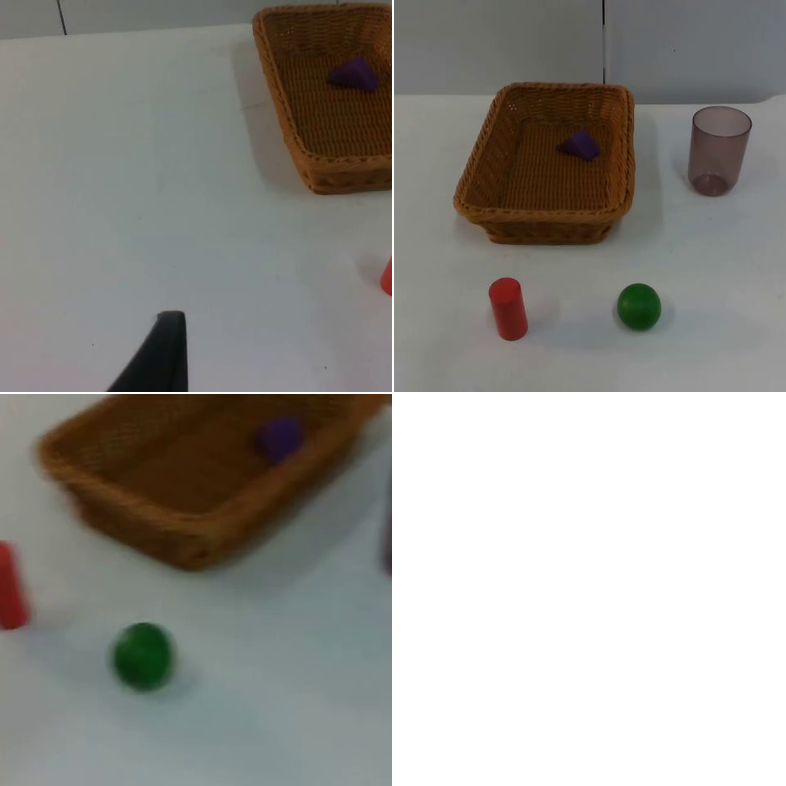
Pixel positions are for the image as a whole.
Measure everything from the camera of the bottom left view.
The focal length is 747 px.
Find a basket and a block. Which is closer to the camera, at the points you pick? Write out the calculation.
Basket: at (176, 523), depth ≈ 54.4 cm
Block: at (282, 435), depth ≈ 68.7 cm
Depths: 54.4 < 68.7
Closer to the camera: basket
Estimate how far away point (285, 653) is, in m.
0.54
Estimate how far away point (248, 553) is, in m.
0.61
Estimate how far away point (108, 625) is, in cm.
56.1
